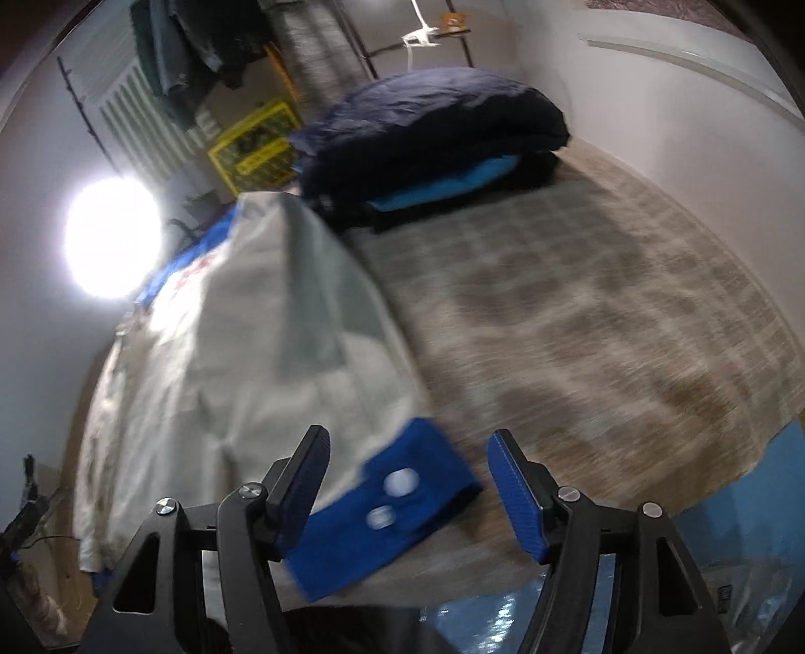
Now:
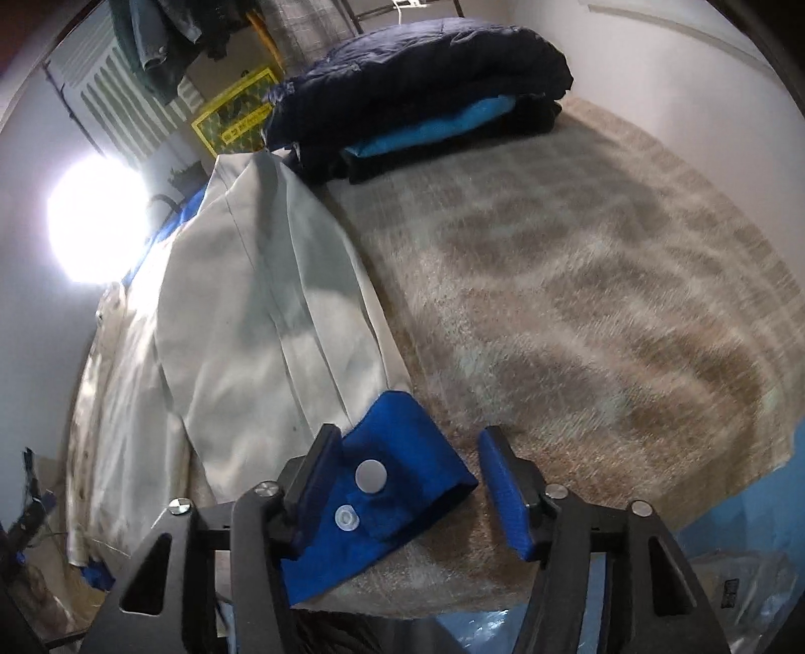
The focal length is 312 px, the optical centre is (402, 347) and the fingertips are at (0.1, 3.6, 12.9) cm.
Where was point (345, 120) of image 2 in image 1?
[367, 176]
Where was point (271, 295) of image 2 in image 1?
[304, 334]
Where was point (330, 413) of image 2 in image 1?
[362, 437]
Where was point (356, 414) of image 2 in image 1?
[389, 436]
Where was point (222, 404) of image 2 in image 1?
[263, 429]
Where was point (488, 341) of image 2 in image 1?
[492, 379]
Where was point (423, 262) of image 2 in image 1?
[439, 313]
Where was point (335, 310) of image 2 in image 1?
[366, 351]
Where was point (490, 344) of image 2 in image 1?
[493, 381]
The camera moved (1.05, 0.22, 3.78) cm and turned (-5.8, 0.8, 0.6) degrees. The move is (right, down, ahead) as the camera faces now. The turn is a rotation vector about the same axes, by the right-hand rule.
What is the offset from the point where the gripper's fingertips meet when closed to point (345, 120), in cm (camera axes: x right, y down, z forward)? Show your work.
In image 1: (367, 176)
Lens distortion: too large to triangulate
Depth ≈ 20.6 cm
Right of the camera ≈ -4.8 cm
Down from the camera ≈ -19.0 cm
Offset = (right, down, depth) - fingertips = (-4.8, -19.0, 20.6) - (0.1, 3.6, 12.9) = (-4.9, -22.6, 7.7) cm
Between the fingers? no
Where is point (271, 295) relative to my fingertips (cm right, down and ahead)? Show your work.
In image 1: (304, 334)
Lens distortion: too large to triangulate
Depth ≈ 19.6 cm
Right of the camera ≈ -8.9 cm
Down from the camera ≈ -3.5 cm
Offset = (right, down, depth) - fingertips = (-8.9, -3.5, 19.6) - (0.1, 3.6, 12.9) = (-9.0, -7.1, 6.7) cm
Between the fingers? no
